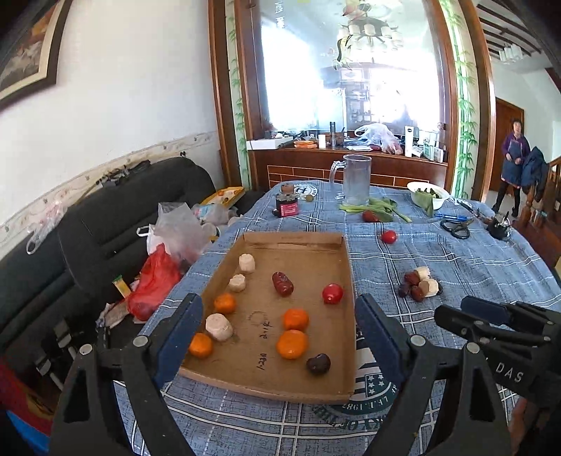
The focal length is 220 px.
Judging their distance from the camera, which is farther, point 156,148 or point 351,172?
point 156,148

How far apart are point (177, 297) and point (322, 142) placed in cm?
106.7

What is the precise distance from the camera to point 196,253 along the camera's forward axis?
2.651 ft

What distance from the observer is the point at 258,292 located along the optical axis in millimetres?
328

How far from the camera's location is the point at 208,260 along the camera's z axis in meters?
0.40

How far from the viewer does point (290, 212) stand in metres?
0.54

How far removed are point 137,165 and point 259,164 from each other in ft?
2.56

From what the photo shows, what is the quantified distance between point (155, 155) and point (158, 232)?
2.473 feet

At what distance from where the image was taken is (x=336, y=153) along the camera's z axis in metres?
1.03

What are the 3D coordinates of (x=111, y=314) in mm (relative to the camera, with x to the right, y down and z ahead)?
(-688, 322, 640)

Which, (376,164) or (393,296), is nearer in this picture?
(393,296)

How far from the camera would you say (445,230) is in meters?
0.44

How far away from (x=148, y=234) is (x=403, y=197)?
1040 millimetres

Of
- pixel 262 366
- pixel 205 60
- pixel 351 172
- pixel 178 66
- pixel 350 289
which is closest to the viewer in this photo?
pixel 262 366

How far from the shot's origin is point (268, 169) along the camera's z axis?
131.8 cm

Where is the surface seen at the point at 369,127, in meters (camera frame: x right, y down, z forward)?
(0.486, -0.591, 0.992)

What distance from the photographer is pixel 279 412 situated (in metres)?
0.17
